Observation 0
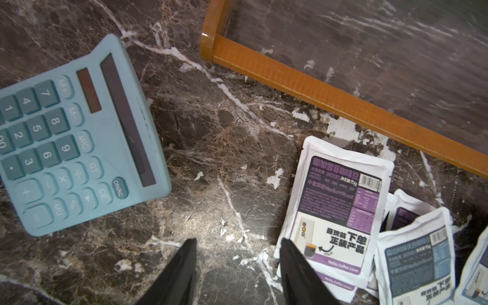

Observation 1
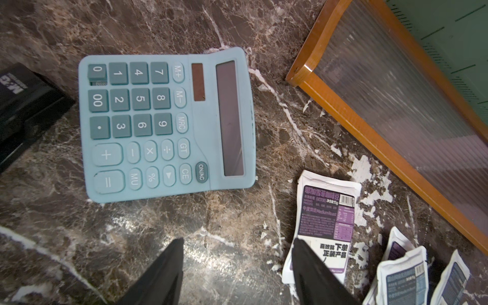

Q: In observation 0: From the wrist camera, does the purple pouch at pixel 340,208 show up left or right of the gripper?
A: right
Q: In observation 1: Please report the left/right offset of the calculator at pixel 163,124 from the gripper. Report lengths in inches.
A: 2.5 inches to the left
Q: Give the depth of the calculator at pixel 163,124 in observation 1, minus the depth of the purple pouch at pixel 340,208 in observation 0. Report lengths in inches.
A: -1.0 inches
